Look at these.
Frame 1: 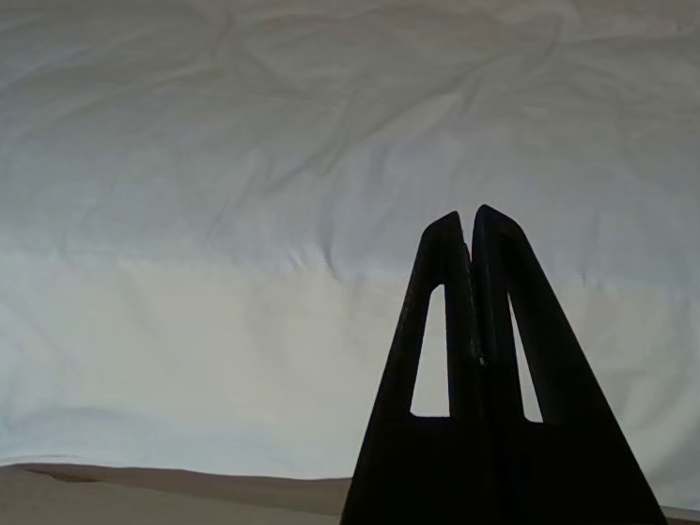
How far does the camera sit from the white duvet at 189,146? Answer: Roughly 44.2cm
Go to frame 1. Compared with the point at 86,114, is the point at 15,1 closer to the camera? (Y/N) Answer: N
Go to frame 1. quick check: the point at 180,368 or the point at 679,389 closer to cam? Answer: The point at 679,389
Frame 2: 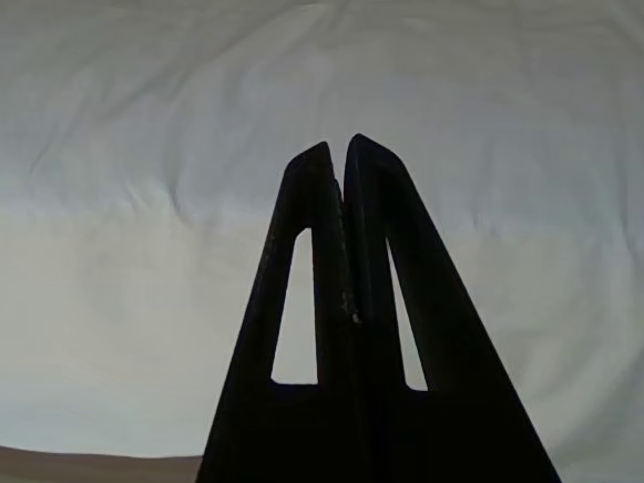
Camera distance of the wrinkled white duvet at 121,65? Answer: Roughly 41.0cm
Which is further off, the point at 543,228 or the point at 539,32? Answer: The point at 539,32
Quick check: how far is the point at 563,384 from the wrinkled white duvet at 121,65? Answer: Roughly 31.5cm
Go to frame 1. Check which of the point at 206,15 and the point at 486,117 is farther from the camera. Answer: The point at 206,15
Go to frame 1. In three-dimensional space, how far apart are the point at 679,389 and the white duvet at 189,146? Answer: Roughly 36.8cm
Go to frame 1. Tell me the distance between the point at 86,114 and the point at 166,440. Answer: Roughly 26.6cm
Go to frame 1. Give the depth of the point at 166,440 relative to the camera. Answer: Roughly 52.7cm
